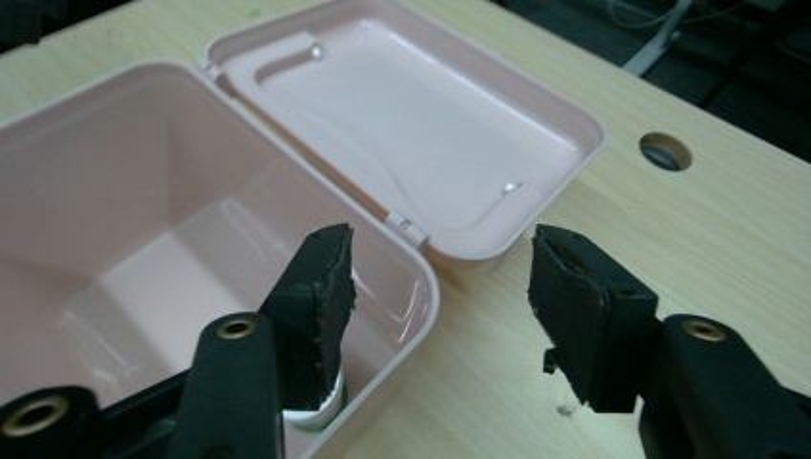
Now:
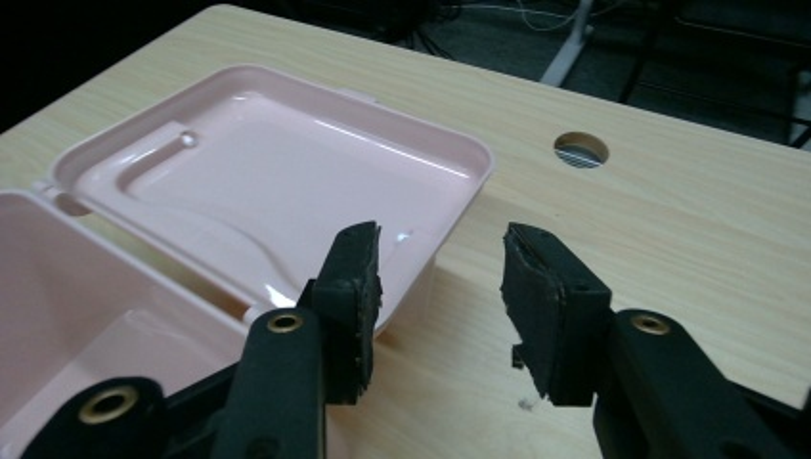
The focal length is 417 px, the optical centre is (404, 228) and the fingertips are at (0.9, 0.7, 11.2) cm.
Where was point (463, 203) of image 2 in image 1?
[572, 171]
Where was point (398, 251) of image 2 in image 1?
[506, 199]
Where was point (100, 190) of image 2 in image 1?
[241, 79]
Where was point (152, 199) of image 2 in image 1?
[285, 98]
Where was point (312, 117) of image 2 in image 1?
[432, 58]
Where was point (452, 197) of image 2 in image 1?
[559, 164]
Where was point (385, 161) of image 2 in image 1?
[497, 117]
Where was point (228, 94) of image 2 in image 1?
[356, 17]
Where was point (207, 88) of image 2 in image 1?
[340, 7]
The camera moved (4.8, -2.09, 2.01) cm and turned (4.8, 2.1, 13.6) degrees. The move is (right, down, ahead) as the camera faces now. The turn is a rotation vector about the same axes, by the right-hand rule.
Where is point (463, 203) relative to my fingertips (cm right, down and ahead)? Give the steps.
Match in image 1: (572, 171)
Lens distortion: small
With the camera's turn undone = (572, 171) rotated by (-4.8, -2.1, -13.6) degrees = (539, 171)
Parallax in x = 539 − 463 = 76 px
Pixels from centre = 539 − 404 = 135 px
Depth = (focal length × move right − pixels from centre × move ahead) / parallax = (417 × 4.8 − 135 × 2.01) / 76 = (2001.6 − 271.35) / 76 = 1730.25 / 76 = 22.8 cm
Right of the camera = (x − centre x) × depth / focal length = (463 − 404) × 22.8 / 417 = 3.2 cm
Down from the camera = (y − centre y) × depth / focal length = (203 − 228) × 22.8 / 417 = -1.4 cm
Offset = (right, down, depth) − fingertips = (3.2, -1.4, 22.8) − (0.9, 0.7, 11.2) = (2.3, -2.1, 11.6) cm
Would closing now pinch that exact spot? no
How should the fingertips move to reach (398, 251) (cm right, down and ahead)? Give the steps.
Match in image 1: (506, 199)
Lens distortion: small
With the camera's turn undone = (506, 199) rotated by (-4.8, -2.1, -13.6) degrees = (484, 213)
Parallax in x = 484 − 398 = 86 px
Pixels from centre = 484 − 404 = 80 px
Depth = (focal length × move right − pixels from centre × move ahead) / parallax = (417 × 4.8 − 80 × 2.01) / 86 = (2001.6 − 160.8) / 86 = 1840.8 / 86 = 21.4 cm
Right of the camera = (x − centre x) × depth / focal length = (398 − 404) × 21.4 / 417 = -0.3 cm
Down from the camera = (y − centre y) × depth / focal length = (251 − 228) × 21.4 / 417 = 1.2 cm
Offset = (right, down, depth) − fingertips = (-0.3, 1.2, 21.4) − (0.9, 0.7, 11.2) = (-1.2, 0.5, 10.2) cm
Would closing now pinch that exact spot? no
